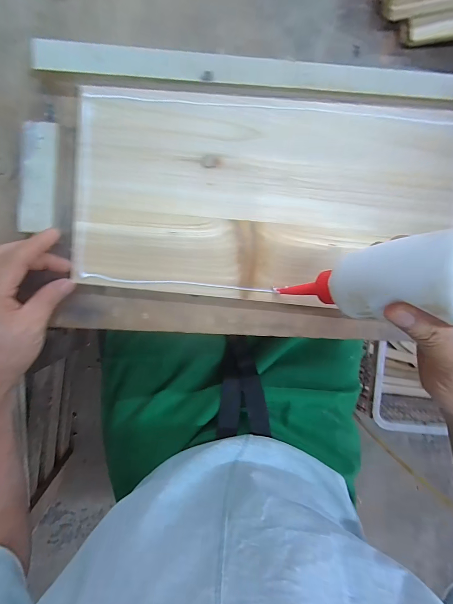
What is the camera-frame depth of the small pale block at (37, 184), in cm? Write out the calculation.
Edge pixels: (39, 121), (34, 233)
Physical span across the view ≈ 10.7 cm
Span in pixels = sqrt((39 - 34)^2 + (233 - 121)^2) = 112 px
Focal length ≈ 300 px
Distance = focal length * physical span / span in pixels = 300 * 10.7 / 112 = 28.7 cm
